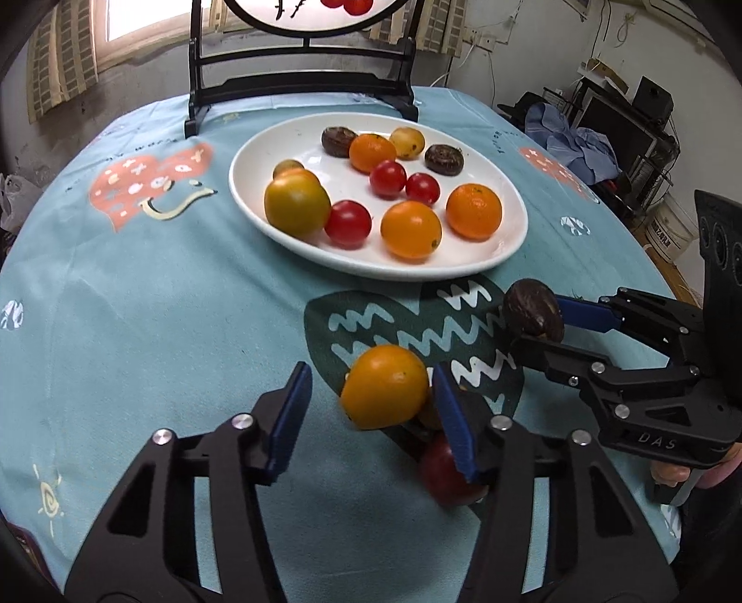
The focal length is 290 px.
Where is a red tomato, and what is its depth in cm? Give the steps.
Pixel: (348, 225)
Opposite edges: (341, 246), (356, 202)
Size in pixels = sqrt((356 - 341)**2 + (246 - 202)**2) = 46 px
True size ~ 3.0 cm
Distance from the camera = focal length * true size / size in pixels = 290 * 3.0 / 46 = 18.9 cm
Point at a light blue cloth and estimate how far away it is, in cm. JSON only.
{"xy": [140, 327], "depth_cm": 13.2}
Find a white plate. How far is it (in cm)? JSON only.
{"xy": [295, 139], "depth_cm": 26.1}
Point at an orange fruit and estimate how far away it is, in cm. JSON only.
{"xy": [472, 208], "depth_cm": 19.5}
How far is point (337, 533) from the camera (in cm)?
9.5
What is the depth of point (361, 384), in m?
0.116
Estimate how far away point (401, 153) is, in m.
0.276
